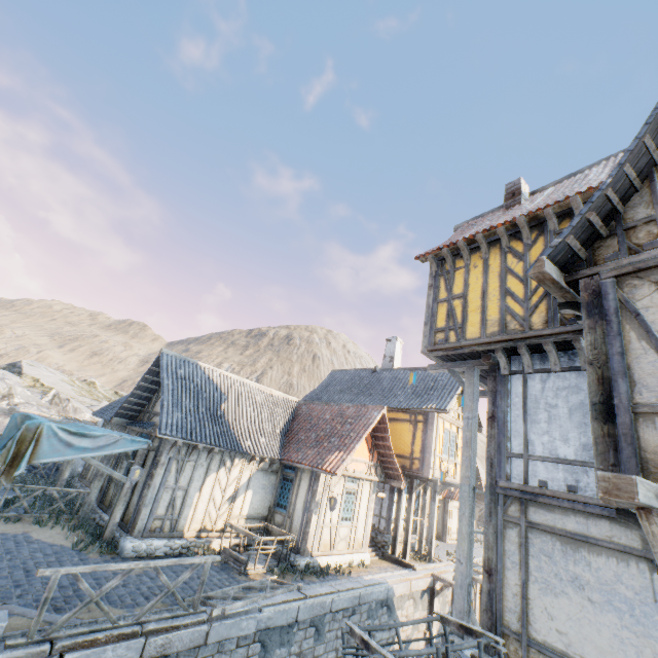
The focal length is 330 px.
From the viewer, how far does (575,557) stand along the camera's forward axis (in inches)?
219

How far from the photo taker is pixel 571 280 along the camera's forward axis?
5.07 meters

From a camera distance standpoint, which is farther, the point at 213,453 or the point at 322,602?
the point at 213,453

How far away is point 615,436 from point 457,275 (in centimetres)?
587

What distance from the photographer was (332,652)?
9.77 meters

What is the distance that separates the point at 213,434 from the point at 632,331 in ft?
39.0

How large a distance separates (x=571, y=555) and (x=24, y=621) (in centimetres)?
972

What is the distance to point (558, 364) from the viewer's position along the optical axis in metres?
6.77

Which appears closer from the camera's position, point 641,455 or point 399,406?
point 641,455

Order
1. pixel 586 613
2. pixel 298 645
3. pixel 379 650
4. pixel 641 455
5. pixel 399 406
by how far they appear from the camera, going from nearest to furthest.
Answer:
pixel 641 455 < pixel 379 650 < pixel 586 613 < pixel 298 645 < pixel 399 406

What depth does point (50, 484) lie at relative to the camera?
1496 centimetres

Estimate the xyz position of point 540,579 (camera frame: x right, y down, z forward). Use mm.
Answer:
(3728, 4417, 5805)

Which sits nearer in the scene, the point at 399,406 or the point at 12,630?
the point at 12,630

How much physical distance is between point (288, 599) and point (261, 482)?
5.15 metres

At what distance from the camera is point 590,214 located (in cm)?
469

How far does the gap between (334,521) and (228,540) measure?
4.05m

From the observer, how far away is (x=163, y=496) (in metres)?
10.7

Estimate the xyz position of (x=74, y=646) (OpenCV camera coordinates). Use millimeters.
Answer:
(-4254, 5302, 5500)

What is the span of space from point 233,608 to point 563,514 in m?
7.38

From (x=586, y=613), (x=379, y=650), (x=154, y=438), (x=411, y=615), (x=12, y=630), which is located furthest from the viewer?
(x=411, y=615)

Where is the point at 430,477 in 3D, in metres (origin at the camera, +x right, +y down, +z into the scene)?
(4.76, 6.98, 15.46)

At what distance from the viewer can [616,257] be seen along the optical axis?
4668 mm

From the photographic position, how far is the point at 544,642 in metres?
5.46
